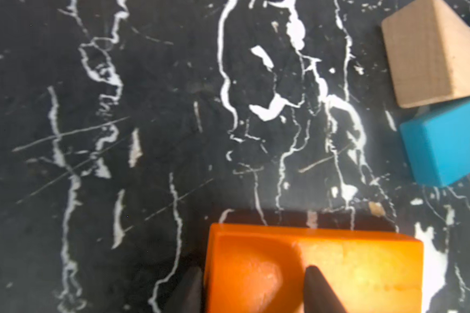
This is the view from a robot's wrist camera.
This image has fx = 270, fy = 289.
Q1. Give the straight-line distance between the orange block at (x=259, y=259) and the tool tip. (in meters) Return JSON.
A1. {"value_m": 0.012}

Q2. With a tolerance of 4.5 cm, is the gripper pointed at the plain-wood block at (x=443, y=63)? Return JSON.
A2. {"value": false}

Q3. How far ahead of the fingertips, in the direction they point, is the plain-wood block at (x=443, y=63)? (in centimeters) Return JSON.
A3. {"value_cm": 4.5}

